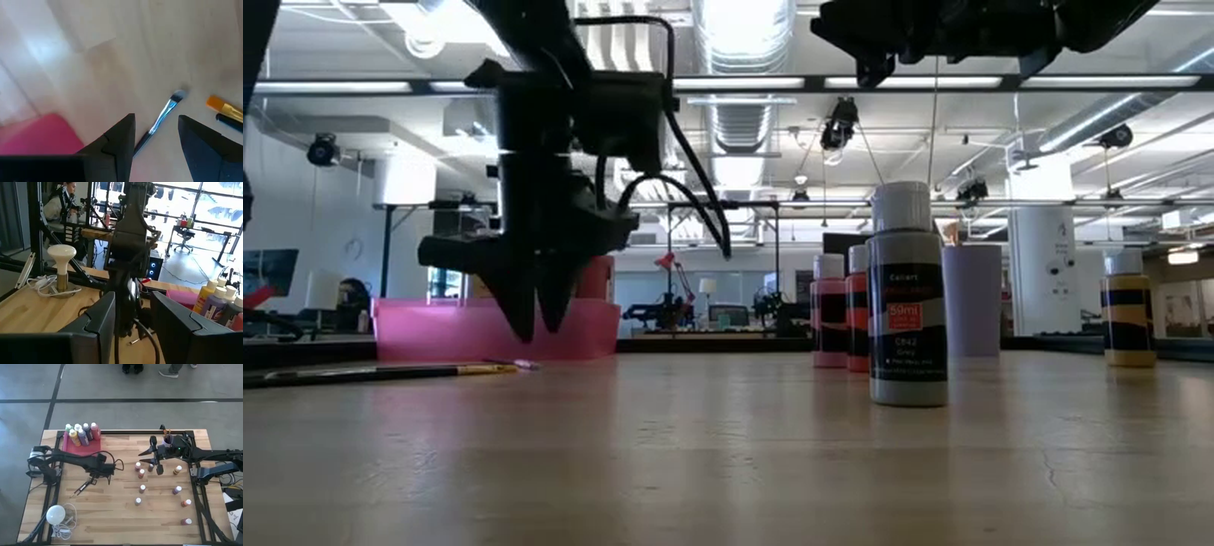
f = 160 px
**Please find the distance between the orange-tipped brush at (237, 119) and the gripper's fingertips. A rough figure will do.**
0.06 m

